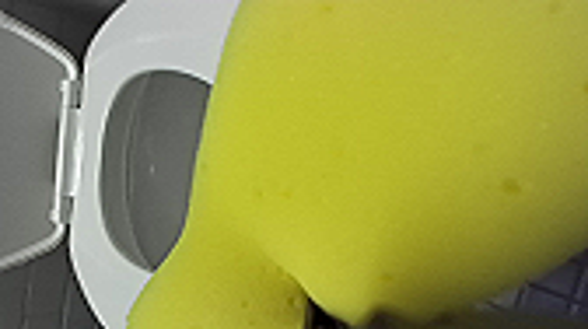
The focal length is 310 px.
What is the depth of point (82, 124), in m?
0.431
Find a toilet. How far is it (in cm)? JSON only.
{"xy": [99, 124], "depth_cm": 40.7}
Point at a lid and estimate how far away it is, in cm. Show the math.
Pixel: (40, 110)
Edges: (38, 36), (38, 253)
Apparent size = 253 − 36 = 217 px
Real size ≈ 30.1 cm
Depth = focal length × real size / apparent size = 310 × 30.1 / 217 = 43.0 cm
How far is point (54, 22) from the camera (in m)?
0.616
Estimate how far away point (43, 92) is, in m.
0.429
